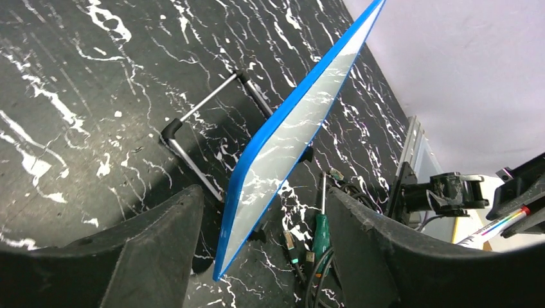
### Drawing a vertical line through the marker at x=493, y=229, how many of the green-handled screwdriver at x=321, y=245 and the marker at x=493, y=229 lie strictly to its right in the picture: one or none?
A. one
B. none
B

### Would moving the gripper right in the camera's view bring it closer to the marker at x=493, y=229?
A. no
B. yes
B

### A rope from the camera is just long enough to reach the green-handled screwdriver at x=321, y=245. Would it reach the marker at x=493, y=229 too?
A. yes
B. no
A

